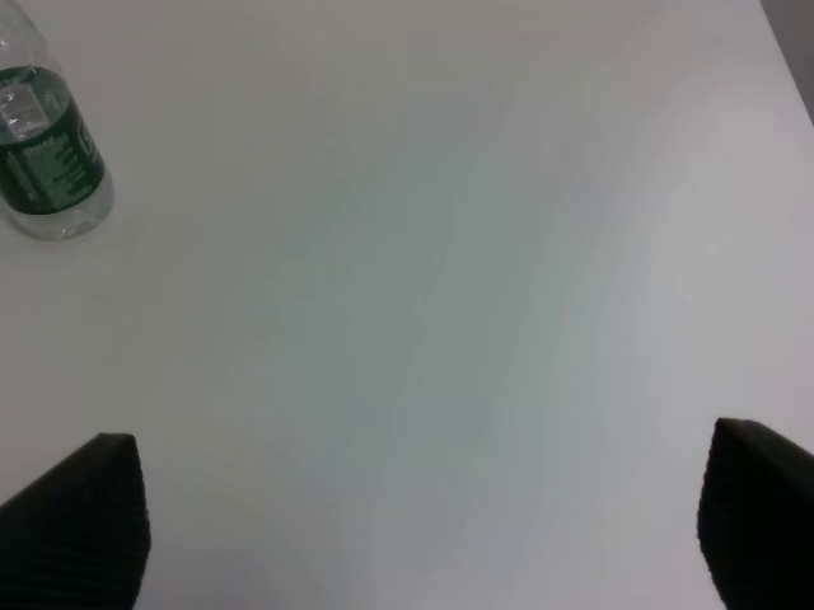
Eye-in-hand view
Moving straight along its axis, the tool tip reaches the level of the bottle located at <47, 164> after 25 cm.
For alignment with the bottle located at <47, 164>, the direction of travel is left.
